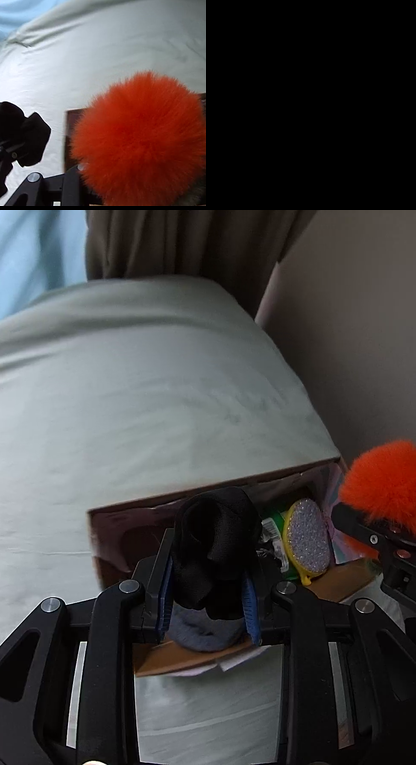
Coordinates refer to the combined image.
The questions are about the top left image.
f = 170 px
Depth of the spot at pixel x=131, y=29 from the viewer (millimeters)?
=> 447
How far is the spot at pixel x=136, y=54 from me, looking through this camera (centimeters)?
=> 40.9
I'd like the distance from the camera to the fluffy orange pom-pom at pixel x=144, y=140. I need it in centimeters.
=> 6.3
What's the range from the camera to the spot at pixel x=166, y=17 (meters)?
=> 0.406
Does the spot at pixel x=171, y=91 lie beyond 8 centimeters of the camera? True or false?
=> False
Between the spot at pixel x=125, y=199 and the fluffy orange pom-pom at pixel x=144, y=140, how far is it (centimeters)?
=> 2.7
